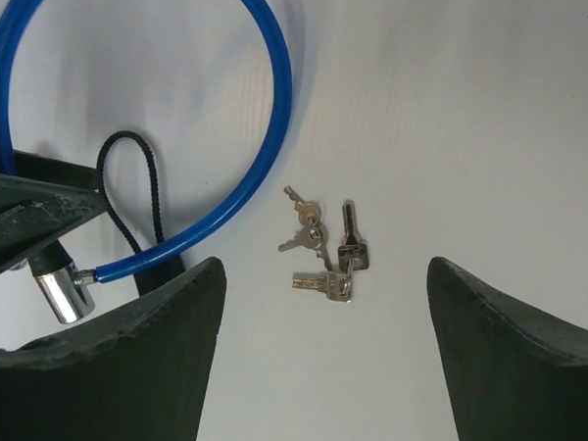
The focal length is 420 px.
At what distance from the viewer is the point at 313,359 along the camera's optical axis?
0.861 ft

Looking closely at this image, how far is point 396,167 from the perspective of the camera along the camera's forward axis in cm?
24.1

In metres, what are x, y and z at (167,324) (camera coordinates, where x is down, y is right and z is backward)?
(0.024, -0.029, -0.100)

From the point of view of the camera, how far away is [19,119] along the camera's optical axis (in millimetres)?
407

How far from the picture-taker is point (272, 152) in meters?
0.27

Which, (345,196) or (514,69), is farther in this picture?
(345,196)

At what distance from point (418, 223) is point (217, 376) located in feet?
0.57

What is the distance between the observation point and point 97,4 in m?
0.36

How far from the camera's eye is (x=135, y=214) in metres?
0.34

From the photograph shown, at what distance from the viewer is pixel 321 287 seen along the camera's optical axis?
26.0 centimetres

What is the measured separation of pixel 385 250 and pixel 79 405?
0.20 metres

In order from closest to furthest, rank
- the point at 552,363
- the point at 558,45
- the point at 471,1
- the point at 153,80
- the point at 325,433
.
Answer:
the point at 552,363 < the point at 558,45 < the point at 471,1 < the point at 325,433 < the point at 153,80

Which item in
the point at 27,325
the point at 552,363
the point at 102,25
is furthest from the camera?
the point at 27,325

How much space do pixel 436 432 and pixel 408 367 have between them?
37mm

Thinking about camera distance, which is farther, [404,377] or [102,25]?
[102,25]

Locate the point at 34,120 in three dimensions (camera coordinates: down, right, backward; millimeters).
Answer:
(-91, -233, -396)

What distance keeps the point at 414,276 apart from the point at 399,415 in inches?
3.12

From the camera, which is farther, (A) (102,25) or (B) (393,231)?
(A) (102,25)

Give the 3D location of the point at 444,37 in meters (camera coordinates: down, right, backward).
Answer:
(-0.103, 0.085, -0.229)

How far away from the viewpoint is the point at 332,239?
25.8 centimetres

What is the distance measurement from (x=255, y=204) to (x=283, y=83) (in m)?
0.08

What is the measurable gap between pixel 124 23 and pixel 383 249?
27.7 cm

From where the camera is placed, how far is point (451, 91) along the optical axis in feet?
0.74
